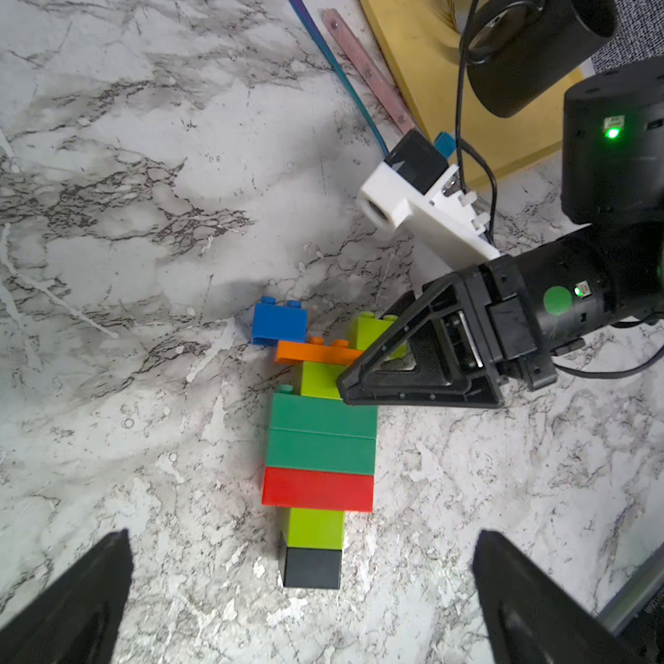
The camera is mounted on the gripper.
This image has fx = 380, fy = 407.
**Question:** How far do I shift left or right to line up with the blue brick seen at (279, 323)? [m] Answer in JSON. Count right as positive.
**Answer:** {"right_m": -0.010}

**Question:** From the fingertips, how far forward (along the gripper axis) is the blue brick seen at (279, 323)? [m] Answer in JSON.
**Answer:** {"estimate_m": 0.147}

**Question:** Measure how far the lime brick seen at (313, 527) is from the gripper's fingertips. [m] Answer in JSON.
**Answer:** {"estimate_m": 0.129}

